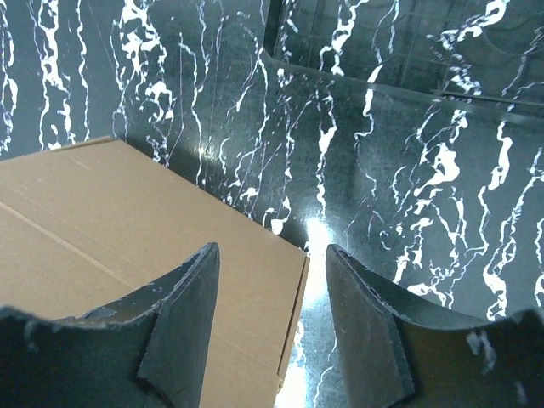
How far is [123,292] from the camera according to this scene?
0.662 feet

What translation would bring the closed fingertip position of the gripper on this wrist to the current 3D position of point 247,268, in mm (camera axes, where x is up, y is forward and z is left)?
(-34, 144, 22)

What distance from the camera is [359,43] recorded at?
0.33 metres

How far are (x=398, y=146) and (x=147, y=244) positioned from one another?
0.26m

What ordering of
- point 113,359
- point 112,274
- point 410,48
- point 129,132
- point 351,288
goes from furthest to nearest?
point 129,132
point 410,48
point 112,274
point 351,288
point 113,359

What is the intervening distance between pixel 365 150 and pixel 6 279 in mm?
310

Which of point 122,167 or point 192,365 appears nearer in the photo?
point 192,365

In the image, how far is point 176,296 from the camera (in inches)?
3.42

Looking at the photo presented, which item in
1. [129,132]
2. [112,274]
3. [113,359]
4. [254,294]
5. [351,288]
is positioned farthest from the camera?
[129,132]

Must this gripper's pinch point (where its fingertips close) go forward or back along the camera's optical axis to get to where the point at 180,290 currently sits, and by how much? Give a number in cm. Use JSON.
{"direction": "back", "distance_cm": 5.8}

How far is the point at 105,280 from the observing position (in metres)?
0.20

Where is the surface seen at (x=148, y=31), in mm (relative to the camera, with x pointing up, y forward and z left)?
(189, 353, 136)

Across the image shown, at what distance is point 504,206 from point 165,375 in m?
0.38

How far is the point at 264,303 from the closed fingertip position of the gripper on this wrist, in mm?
127

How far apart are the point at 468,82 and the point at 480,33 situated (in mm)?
44

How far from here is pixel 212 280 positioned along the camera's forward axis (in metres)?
0.13

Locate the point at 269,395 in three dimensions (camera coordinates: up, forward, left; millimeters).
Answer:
(-111, 195, 3)

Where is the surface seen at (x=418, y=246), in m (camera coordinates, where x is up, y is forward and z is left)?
(-0.043, 0.362, -0.156)

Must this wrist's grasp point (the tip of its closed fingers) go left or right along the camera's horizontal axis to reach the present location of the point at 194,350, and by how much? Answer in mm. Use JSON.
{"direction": "left", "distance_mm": 23}

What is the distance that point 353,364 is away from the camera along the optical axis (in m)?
0.10

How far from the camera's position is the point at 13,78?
385 mm

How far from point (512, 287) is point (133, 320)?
413 mm

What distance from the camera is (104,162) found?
12.54 inches

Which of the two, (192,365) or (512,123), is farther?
(512,123)

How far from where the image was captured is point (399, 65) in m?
0.33

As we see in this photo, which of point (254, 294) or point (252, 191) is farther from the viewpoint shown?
point (252, 191)

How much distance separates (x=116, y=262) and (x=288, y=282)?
0.494ft
